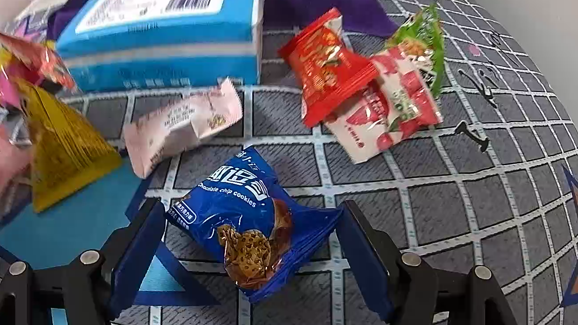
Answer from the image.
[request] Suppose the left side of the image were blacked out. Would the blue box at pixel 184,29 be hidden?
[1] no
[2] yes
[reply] 2
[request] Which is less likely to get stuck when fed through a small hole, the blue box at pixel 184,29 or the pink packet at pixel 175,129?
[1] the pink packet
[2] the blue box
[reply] 1
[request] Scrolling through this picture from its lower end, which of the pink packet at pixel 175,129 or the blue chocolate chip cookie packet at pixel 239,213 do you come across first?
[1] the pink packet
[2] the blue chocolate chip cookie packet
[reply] 2
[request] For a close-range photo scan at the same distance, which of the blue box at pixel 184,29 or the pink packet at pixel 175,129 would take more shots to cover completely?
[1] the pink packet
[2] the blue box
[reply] 2
